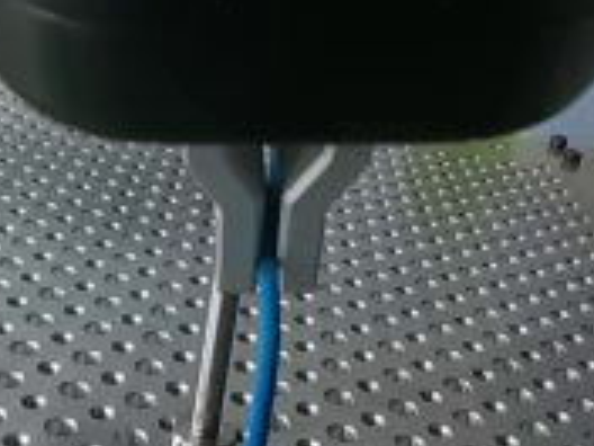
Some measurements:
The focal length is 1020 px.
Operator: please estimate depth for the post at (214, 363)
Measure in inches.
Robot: 10.4
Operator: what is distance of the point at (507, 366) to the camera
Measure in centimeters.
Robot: 36.6
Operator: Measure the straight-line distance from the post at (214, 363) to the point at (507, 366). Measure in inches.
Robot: 5.5
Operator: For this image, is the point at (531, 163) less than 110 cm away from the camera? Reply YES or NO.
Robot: YES
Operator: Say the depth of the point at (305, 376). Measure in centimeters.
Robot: 33.4
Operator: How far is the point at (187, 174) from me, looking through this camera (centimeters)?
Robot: 49.5
